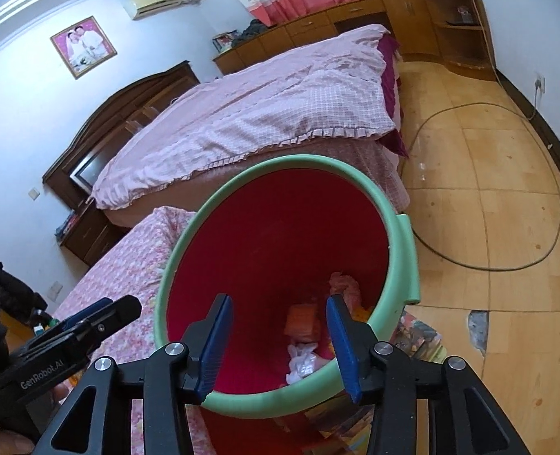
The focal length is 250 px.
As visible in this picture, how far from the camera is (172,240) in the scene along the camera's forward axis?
37.3 cm

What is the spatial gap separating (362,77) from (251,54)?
2.703 meters

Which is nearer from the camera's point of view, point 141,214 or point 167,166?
point 167,166

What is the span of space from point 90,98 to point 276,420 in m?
2.697

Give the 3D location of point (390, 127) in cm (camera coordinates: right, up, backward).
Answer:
(23.7, 21.6, -47.8)

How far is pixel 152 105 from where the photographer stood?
2.129 m

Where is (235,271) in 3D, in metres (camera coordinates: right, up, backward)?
(-0.059, -0.058, -0.328)

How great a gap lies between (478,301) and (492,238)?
0.242m

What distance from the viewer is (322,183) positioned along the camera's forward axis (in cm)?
25.2

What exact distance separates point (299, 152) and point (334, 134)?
0.353ft

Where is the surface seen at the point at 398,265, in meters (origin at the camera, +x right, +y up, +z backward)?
(0.075, -0.024, -0.148)

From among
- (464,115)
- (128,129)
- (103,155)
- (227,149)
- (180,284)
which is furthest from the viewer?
(128,129)

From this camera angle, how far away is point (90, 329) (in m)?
0.112

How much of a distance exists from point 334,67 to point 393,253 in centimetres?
81.5

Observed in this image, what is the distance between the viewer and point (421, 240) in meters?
0.760

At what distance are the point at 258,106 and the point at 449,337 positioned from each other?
0.897m

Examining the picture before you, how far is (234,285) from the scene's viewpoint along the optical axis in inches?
13.07

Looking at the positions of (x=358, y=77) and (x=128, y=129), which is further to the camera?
(x=128, y=129)

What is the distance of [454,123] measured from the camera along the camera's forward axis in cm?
105.9

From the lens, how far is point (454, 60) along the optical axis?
138.1cm

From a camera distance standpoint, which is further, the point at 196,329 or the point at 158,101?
the point at 158,101

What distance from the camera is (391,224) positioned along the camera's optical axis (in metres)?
0.167

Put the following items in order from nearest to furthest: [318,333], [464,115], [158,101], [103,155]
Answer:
[318,333]
[464,115]
[103,155]
[158,101]
